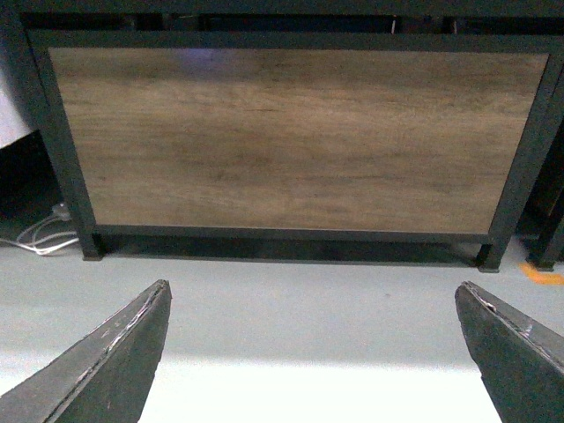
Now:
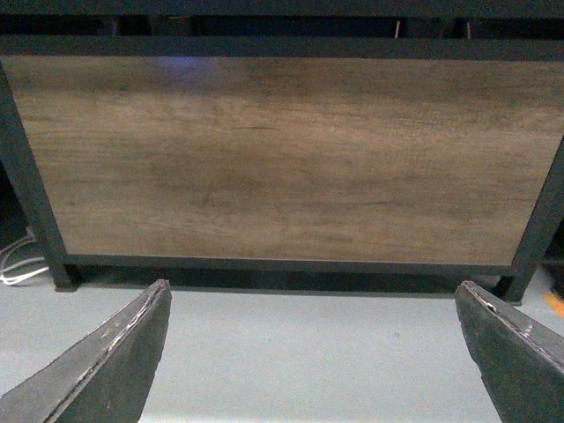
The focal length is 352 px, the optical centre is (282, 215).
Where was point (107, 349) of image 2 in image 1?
on the gripper
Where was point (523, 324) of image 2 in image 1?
on the gripper
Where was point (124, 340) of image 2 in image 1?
on the gripper
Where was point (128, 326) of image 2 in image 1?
on the gripper
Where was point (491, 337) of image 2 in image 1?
on the gripper
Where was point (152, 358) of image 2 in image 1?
on the gripper
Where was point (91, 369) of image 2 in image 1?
on the gripper
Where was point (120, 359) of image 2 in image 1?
on the gripper
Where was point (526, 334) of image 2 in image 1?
on the gripper
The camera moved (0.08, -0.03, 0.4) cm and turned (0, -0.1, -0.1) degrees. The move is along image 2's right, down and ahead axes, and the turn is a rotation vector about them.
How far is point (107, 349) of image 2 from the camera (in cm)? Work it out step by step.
Same point in image 1: it moves with the camera, so can't triangulate
Depth by eye ≈ 7.1 cm
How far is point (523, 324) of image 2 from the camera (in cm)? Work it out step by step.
Same point in image 1: it moves with the camera, so can't triangulate
Depth by eye ≈ 7.8 cm
